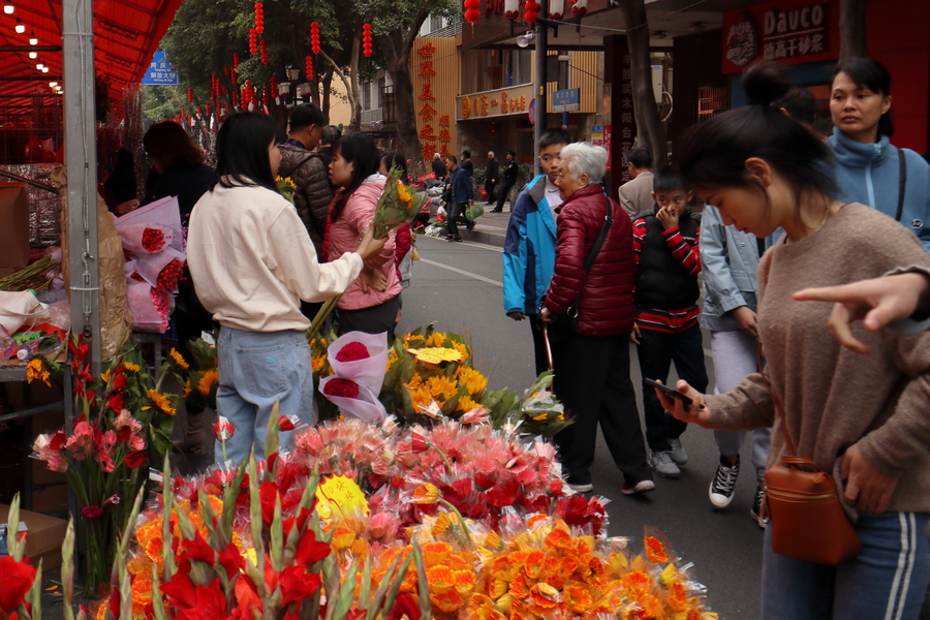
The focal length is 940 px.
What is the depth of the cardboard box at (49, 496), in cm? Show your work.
Endpoints: (31, 498), (67, 498)
True size ~ 15.4 cm
Size in pixels = 67 - 31 = 36 px
Depth = focal length * true size / size in pixels = 940 * 15.4 / 36 = 402.1 cm
